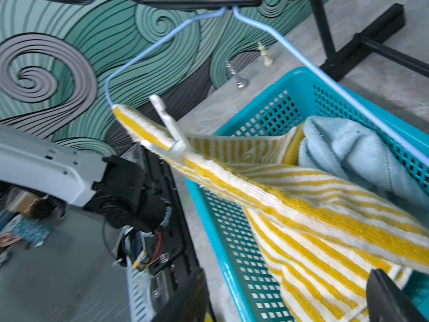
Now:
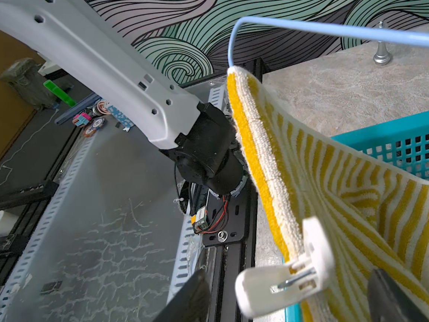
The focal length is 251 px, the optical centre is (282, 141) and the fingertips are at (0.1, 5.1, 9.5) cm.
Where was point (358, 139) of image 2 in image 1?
[227, 128]
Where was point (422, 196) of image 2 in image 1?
[274, 139]
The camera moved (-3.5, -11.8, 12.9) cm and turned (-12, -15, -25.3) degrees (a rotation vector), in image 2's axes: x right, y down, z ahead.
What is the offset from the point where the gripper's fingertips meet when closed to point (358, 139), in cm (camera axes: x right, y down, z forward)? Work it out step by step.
Match in image 1: (227, 128)
Lens distortion: small
Without the rotation = (227, 128) rotated by (12, 15, 25.3) degrees = (314, 67)
Parallax in y = 67 - 139 = -72 px
Pixels from centre = 67 - 141 = -74 px
Depth = (focal length * move down - pixels from centre * move ahead) / parallax = (251 * (-11.8) - (-74) * 12.9) / (-72) = (-2961.8 - (-954.6)) / (-72) = -2007.2 / (-72) = 27.9 cm
Right of the camera = (x - centre x) * depth / focal length = (358 - 282) * 27.9 / 251 = 8.4 cm
Down from the camera = (y - centre y) * depth / focal length = (139 - 141) * 27.9 / 251 = -0.2 cm
From the fingertips = (right, down, depth) - fingertips = (8.4, -0.2, 27.9) - (0.1, 5.1, 9.5) = (8.3, -5.3, 18.4) cm
Between the fingers? no
